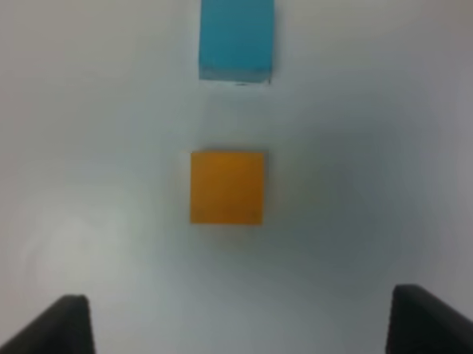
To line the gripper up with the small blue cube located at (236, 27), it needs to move 1.2 centimeters to the right.
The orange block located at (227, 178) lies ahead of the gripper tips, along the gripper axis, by 14.8 centimeters.
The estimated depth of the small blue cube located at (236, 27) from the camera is 26.8 centimeters.
